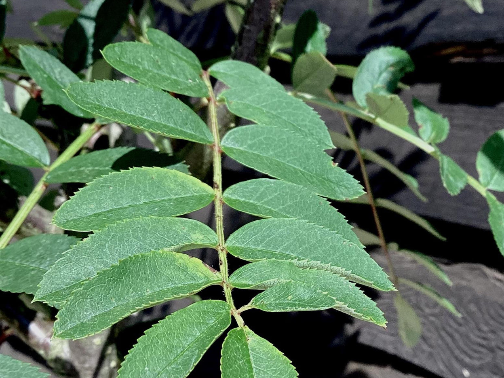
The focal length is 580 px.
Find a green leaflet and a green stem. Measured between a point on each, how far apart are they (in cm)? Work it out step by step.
Green leaflet: pixel (119, 249), depth ≈ 12.0 cm
Green stem: pixel (220, 197), depth ≈ 14.4 cm
Offset in the image plane ≈ 2.1 cm
Depth offset = 14.4 - 12.0 = 2.4 cm
Total distance = sqrt(offset in the image plane^2 + depth offset^2) = sqrt(2.1^2 + 2.4^2) = 3.2 cm
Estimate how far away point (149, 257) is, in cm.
12.0
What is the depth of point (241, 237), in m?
0.135
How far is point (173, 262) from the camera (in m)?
0.123
